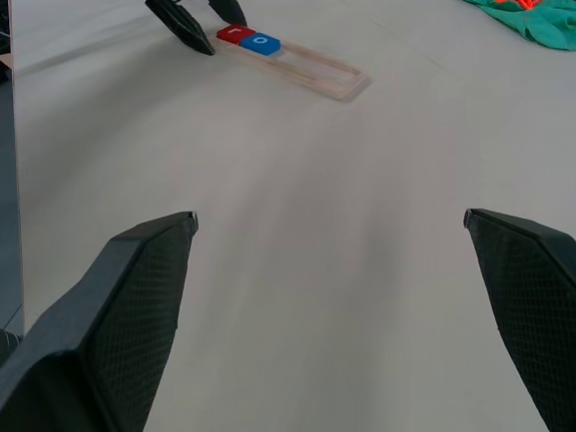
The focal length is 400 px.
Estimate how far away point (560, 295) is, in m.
0.07
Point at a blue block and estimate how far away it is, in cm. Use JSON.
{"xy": [261, 43], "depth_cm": 42.9}
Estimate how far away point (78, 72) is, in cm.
37.7
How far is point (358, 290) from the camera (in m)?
0.22
